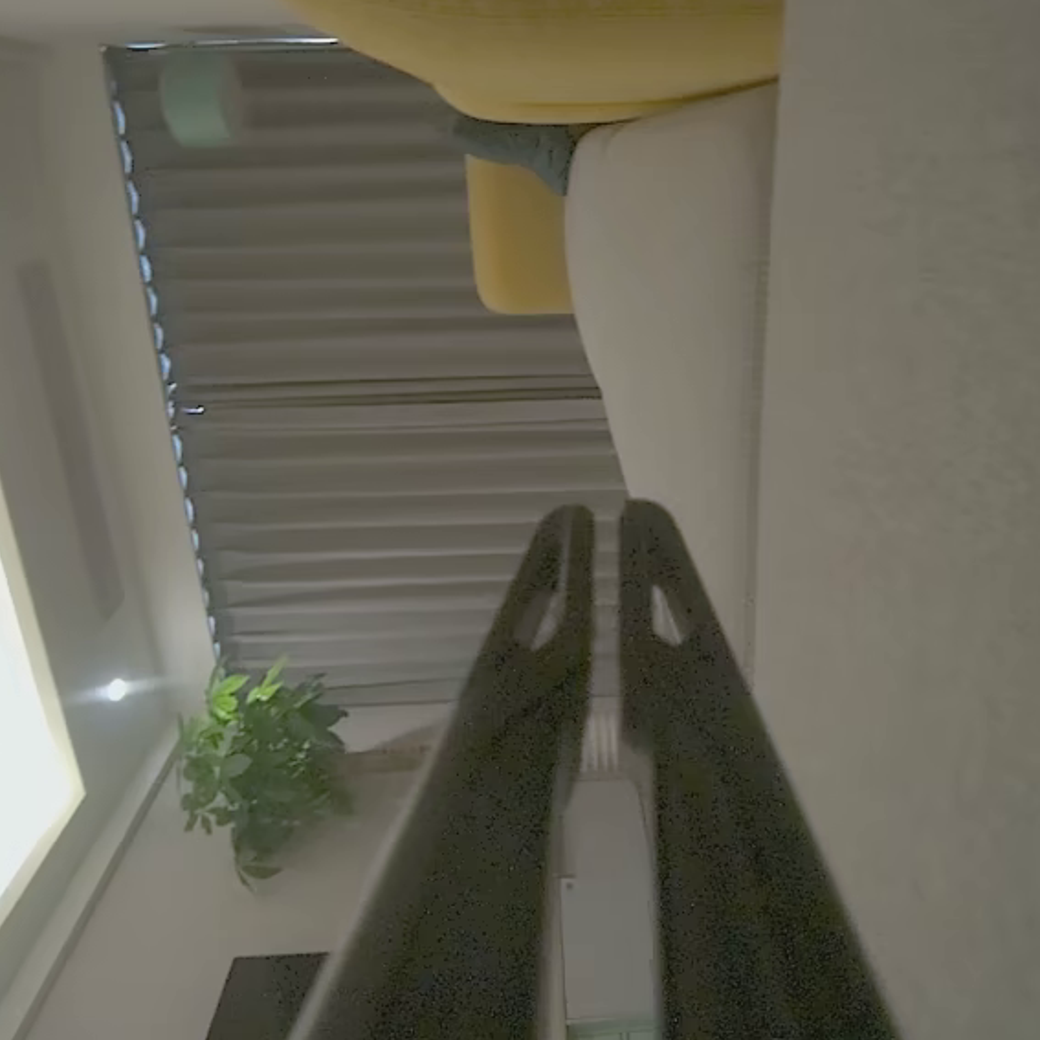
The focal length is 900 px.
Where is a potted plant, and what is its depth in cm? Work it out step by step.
Position in the image: (265, 793)
Endpoints: (188, 825), (329, 702)
Size in pixels = √((329 - 188)² + (825 - 702)²) = 187 px
Actual size ≈ 75.6 cm
Depth = focal length × actual size / size in pixels = 900 × 75.6 / 187 = 363.9 cm
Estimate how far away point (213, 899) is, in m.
3.354
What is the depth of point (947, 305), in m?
0.227
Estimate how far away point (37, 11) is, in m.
2.507
